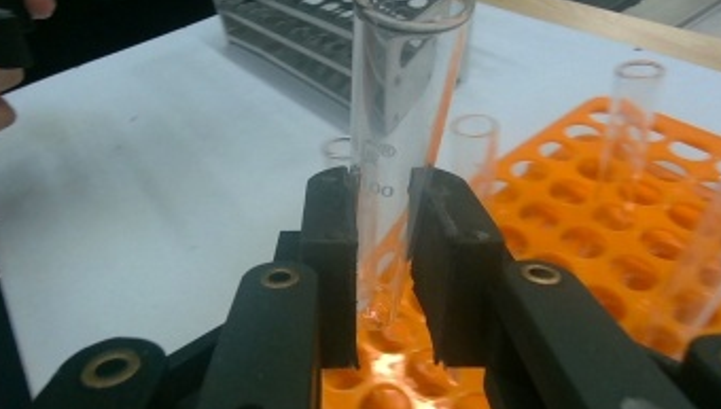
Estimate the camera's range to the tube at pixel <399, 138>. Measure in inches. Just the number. 3.0
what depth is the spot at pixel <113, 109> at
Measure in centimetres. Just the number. 41.4
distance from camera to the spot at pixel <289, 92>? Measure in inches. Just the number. 16.0
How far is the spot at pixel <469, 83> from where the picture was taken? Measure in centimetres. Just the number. 38.8
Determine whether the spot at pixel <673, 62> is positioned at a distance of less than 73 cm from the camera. Yes.
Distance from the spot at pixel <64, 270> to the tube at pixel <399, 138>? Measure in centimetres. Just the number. 28.6
